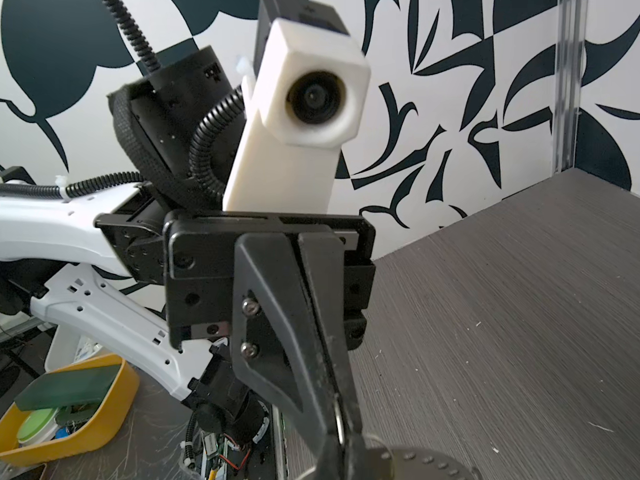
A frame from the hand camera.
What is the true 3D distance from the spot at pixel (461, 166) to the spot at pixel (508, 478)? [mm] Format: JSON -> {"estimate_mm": 562}
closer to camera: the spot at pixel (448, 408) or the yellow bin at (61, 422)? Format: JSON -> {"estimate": "spot at pixel (448, 408)"}
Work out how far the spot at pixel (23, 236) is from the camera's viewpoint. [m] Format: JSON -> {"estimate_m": 0.331}
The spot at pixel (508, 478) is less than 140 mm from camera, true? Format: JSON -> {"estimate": false}
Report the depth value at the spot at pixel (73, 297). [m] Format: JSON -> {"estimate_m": 0.402}
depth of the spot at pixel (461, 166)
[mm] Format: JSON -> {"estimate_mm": 739}
